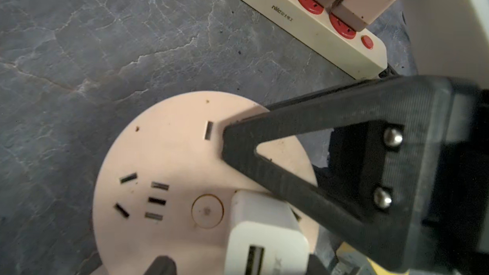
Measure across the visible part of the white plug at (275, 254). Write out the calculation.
True size ≈ 2.4 cm
Edge pixels: (227, 248), (307, 258)
Size in the image = √((307 − 227)² + (258 − 248)²) = 81 px
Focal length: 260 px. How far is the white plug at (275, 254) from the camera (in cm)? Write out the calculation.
Distance = focal length × true size / size in the image = 260 × 2.4 / 81 = 7.7 cm
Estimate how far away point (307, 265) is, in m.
0.080
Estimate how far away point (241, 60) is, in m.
0.236
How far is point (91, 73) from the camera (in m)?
0.171
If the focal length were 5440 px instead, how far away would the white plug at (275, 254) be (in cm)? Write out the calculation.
Distance = focal length × true size / size in the image = 5440 × 2.4 / 81 = 161.2 cm
